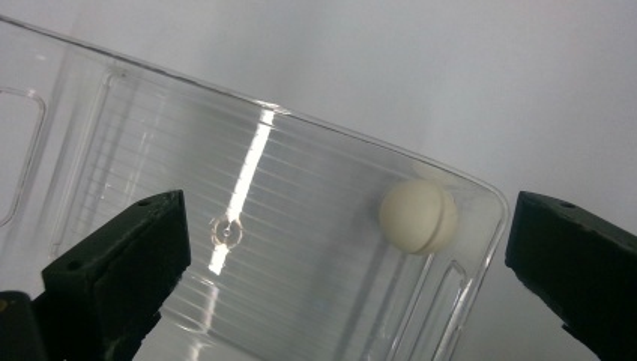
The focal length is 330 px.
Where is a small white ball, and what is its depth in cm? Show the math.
Pixel: (416, 217)
Opposite edges: (379, 216), (457, 216)
Span in pixels = 457 - 379 = 78 px
Physical span ≈ 4.0 cm
Depth = focal length * physical span / span in pixels = 330 * 4.0 / 78 = 16.9 cm
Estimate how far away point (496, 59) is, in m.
0.195
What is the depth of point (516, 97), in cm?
19.3
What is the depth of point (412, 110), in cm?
20.4
